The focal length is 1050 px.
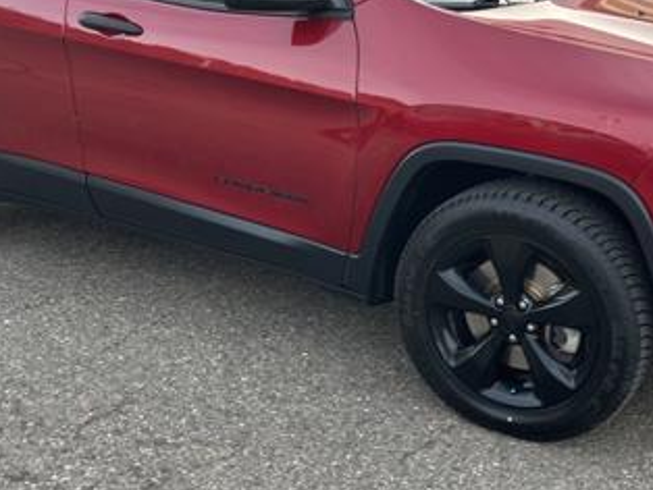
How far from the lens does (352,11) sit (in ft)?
9.82

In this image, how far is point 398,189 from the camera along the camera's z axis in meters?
2.98

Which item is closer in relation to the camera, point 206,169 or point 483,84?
point 483,84

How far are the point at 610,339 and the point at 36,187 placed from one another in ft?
7.11

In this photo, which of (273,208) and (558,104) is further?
(273,208)

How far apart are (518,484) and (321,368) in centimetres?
86

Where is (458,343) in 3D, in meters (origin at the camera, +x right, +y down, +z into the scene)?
(0.39, 0.29, 3.10)

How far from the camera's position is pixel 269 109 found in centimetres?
314

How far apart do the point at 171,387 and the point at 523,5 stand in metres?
1.62

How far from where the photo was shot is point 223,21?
3.19 meters

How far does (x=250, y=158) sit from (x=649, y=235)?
1.25 meters

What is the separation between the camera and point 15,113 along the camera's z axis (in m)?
3.78

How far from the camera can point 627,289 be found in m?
2.70

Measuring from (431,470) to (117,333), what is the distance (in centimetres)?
132

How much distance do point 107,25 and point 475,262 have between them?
4.71 ft

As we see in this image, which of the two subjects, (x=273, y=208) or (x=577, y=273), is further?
(x=273, y=208)

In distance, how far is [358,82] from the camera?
2.97m

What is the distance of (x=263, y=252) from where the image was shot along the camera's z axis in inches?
132

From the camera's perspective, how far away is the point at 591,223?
2.73 meters

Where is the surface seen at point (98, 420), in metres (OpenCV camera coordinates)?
(-0.67, 0.51, 3.16)

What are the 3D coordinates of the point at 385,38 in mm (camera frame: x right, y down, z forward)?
(168, -587, 2932)
